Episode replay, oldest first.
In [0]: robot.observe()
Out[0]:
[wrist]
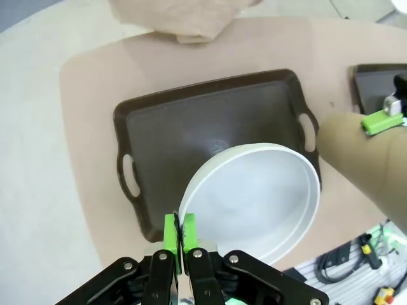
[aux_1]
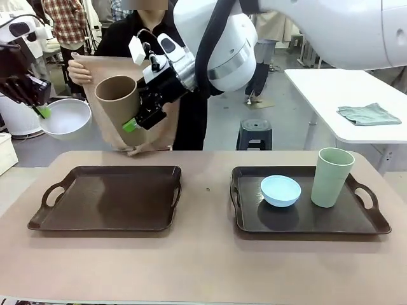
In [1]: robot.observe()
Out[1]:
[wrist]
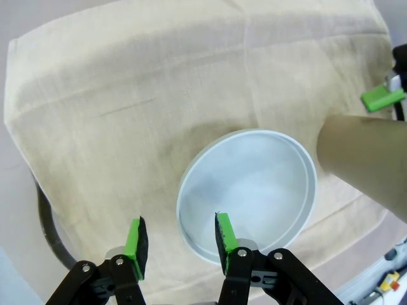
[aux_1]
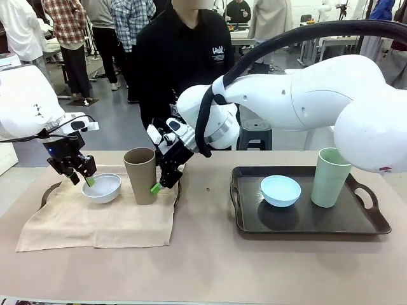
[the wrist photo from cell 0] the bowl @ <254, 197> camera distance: 17.8 cm
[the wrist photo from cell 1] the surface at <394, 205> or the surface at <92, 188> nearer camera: the surface at <394, 205>
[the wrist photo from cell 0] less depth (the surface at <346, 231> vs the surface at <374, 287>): the surface at <346, 231>
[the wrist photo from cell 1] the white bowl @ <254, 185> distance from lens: 18.7 cm
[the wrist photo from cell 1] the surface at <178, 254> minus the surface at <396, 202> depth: 10.6 cm
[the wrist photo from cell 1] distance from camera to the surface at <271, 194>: 18.4 cm
